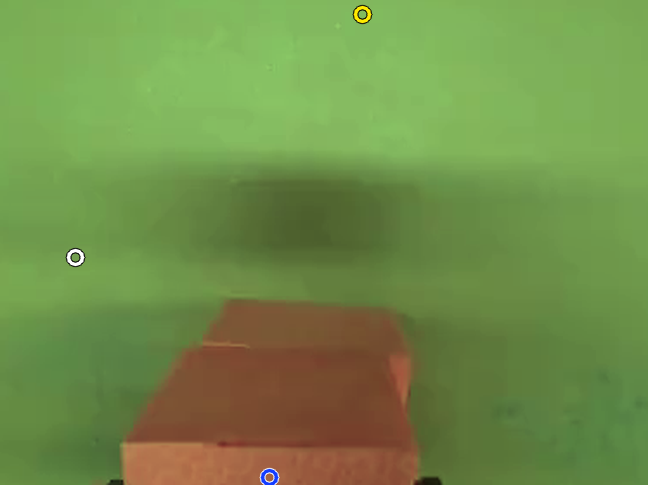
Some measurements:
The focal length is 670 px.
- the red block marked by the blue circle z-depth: 11.3 cm
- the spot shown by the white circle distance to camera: 24.5 cm
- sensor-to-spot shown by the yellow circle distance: 23.6 cm
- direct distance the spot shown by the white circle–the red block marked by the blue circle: 15.8 cm
